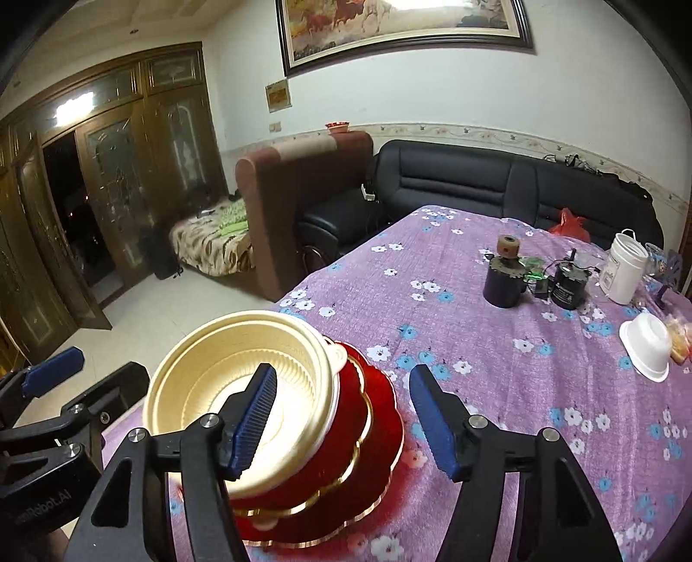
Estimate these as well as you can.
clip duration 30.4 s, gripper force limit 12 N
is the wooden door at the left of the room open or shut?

partly open

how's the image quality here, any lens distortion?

It's fairly clear and indoor-lit, with obvious wide-angle distortion and dark corners.

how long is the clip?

30.4 s

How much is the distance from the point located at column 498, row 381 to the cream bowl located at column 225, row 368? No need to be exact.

About 267 millimeters

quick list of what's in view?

A cream bowl, red gold-rimmed dishes, two small black motor-like objects, a white lidded container and a white bowl on a floral cloth, with a black sofa, a framed picture and wooden doors behind.

